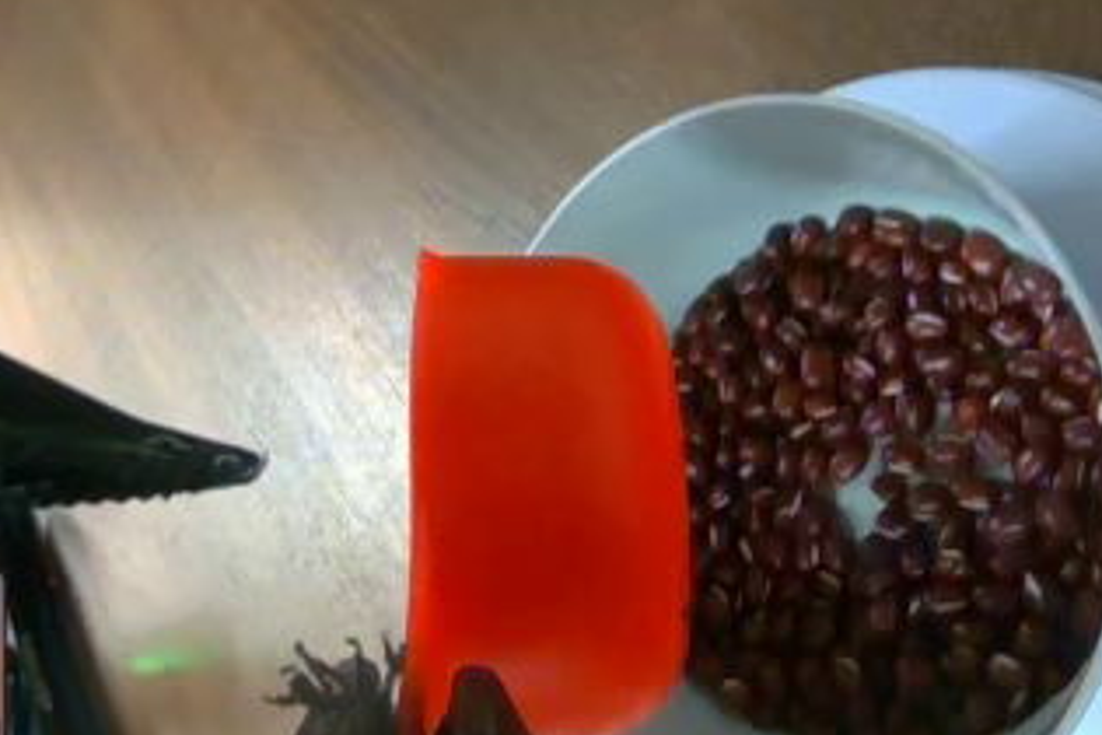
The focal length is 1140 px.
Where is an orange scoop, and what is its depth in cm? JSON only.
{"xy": [551, 442], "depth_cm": 9.6}
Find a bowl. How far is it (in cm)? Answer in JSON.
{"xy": [760, 162], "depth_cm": 20.5}
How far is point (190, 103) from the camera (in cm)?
52.3
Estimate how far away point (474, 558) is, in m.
0.092
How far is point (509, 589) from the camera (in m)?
0.092
